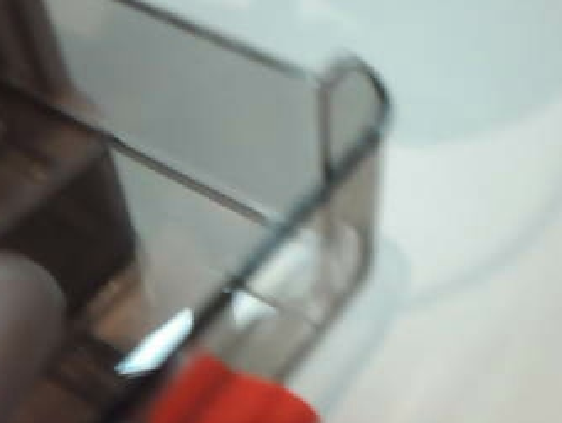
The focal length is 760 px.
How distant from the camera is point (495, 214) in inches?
9.71

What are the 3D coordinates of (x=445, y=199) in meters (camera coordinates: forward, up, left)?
(0.252, 0.004, -0.055)

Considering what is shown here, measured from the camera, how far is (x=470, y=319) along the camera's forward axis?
0.22m

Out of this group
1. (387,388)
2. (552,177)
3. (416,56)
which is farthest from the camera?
(416,56)

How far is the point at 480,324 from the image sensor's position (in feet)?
0.71

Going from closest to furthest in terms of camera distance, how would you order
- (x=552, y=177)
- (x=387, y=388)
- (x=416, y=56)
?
(x=387, y=388) < (x=552, y=177) < (x=416, y=56)

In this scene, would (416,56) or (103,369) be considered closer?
(103,369)

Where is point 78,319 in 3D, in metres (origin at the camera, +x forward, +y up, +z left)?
(0.225, -0.031, 0.058)

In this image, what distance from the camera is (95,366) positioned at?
0.21 meters

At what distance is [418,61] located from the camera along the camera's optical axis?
30.7 centimetres

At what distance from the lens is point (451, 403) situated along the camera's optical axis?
0.20 m

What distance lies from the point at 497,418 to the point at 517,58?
165mm

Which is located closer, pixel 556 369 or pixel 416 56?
pixel 556 369

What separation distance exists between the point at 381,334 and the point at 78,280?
8.9 cm

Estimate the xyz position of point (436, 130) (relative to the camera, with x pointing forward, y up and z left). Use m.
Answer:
(0.278, 0.030, -0.057)

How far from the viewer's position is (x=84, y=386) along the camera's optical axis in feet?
0.69

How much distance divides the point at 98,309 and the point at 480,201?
0.13 meters

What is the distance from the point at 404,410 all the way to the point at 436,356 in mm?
20

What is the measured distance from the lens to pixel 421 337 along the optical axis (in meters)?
0.21

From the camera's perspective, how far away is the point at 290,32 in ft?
1.06

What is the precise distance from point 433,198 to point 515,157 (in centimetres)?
3.7

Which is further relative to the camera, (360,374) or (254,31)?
(254,31)

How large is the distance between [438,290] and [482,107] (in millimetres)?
91
